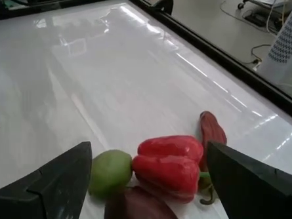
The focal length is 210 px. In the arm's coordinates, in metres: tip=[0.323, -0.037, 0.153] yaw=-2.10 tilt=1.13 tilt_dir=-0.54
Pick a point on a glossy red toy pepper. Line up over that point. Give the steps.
Glossy red toy pepper: at (169, 166)
Spot straight below the gripper: (139, 216)
Offset right in the image ≈ 0.031 m
Offset up in the image ≈ 0.047 m
Image right, in the arm's axes = (cos(yaw), sin(yaw)) = (cos(-2.10), sin(-2.10)) = (-0.505, -0.863)
Image up, in the arm's axes = (-sin(yaw), cos(yaw)) = (0.863, -0.505)
Move = offset right · image right + offset up · image up = 0.031 · (-0.505, -0.863) + 0.047 · (0.863, -0.505) = (0.025, -0.050) m
New position = tip + move = (0.323, -0.037) + (0.025, -0.050) = (0.348, -0.087) m
Distance to move = √(0.025² + (-0.050)²) = 0.056 m
Lined up before the move (within 0.02 m)? 0.056 ≥ 0.02, so no
